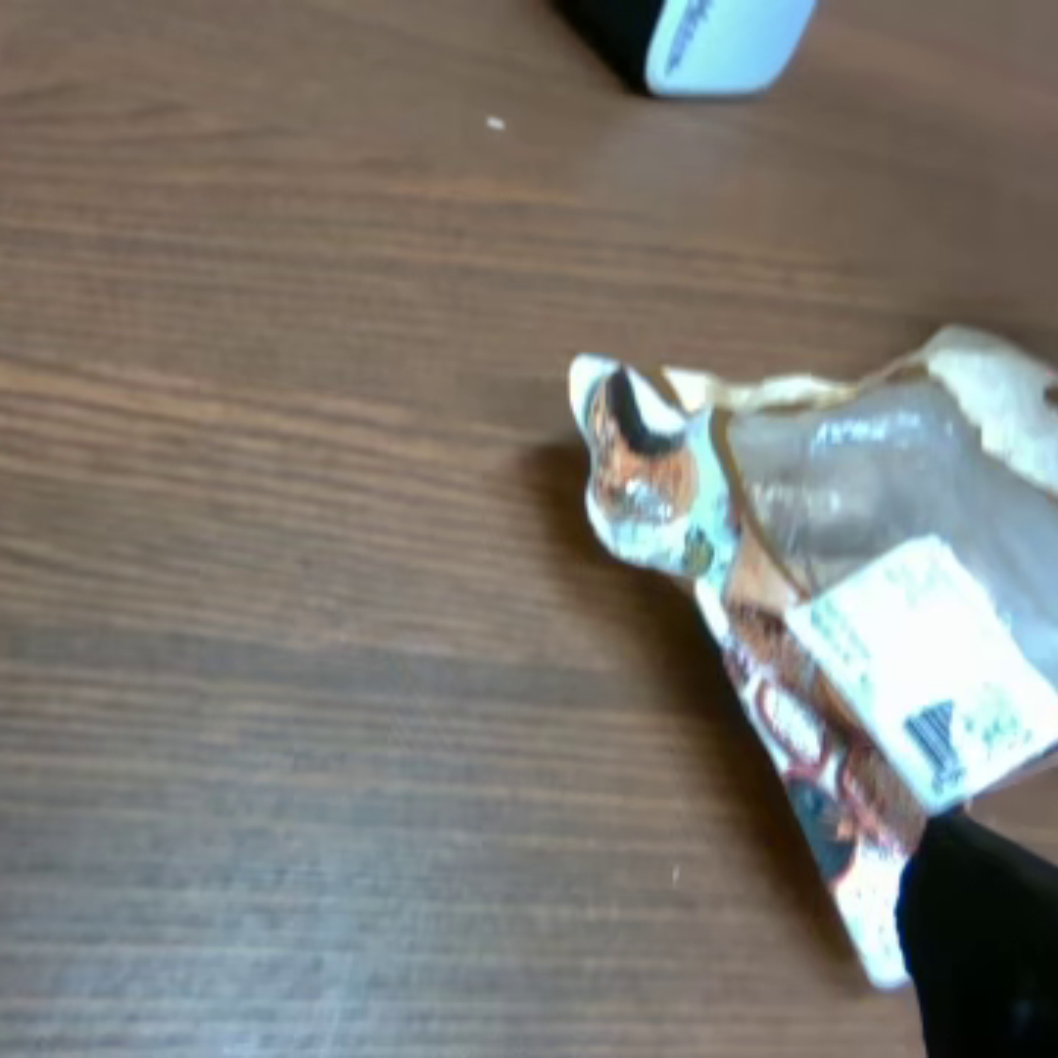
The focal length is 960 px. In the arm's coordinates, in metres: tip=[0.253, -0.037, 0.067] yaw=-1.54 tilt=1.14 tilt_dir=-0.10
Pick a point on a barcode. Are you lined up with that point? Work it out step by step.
Barcode: at (927, 724)
Going straight down, the gripper lands at: (245, 1024)
Offset right in the image ≈ 0.126 m
Offset up in the image ≈ 0.056 m
Image right, in the arm's axes = (cos(yaw), sin(yaw)) = (cos(-1.54), sin(-1.54)) = (0.031, -1.000)
Image up, in the arm's axes = (-sin(yaw), cos(yaw)) = (1.000, 0.031)
Move = offset right × image right + offset up × image up = 0.126 × (0.031, -1.000) + 0.056 × (1.000, 0.031) = (0.060, -0.124) m
New position = tip + move = (0.253, -0.037) + (0.060, -0.124) = (0.313, -0.161) m
Distance to move = √(0.060² + (-0.124)²) = 0.138 m
Lined up (within 0.02 m)? 0.138 ≥ 0.02, so no
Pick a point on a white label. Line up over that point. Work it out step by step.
White label: at (906, 636)
Going straight down, the gripper lands at: (245, 1024)
Offset right in the image ≈ 0.127 m
Offset up in the image ≈ 0.076 m
Image right, in the arm's axes = (cos(yaw), sin(yaw)) = (cos(-1.54), sin(-1.54)) = (0.031, -1.000)
Image up, in the arm's axes = (-sin(yaw), cos(yaw)) = (1.000, 0.031)
Move = offset right × image right + offset up × image up = 0.127 × (0.031, -1.000) + 0.076 × (1.000, 0.031) = (0.080, -0.125) m
New position = tip + move = (0.253, -0.037) + (0.080, -0.125) = (0.333, -0.162) m
Distance to move = √(0.080² + (-0.125)²) = 0.148 m
Lined up before the move (within 0.02 m)? 0.148 ≥ 0.02, so no
